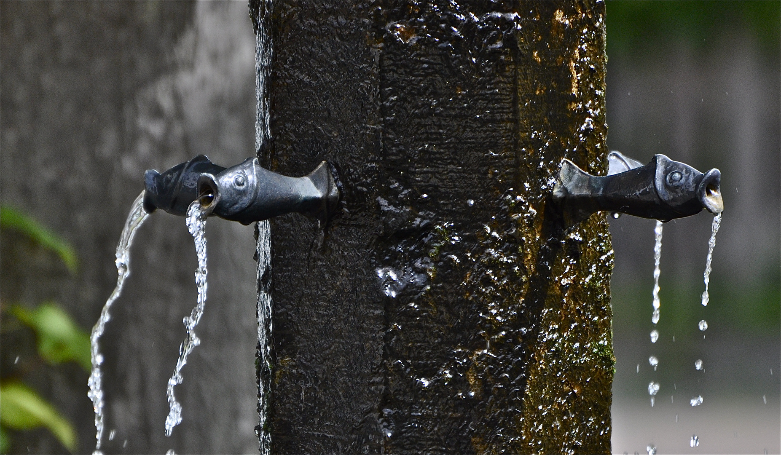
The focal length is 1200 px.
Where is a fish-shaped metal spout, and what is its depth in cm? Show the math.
Position in the image: (637, 190)
Edges: (553, 190), (718, 190)
Size in the image = 718 - 553 = 165 px
Physical size ≈ 15.5 cm
Depth = focal length * physical size / size in the image = 1200 * 15.5 / 165 = 112.7 cm
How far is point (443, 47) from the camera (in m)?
1.143
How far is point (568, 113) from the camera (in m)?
1.202
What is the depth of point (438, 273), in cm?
115.5
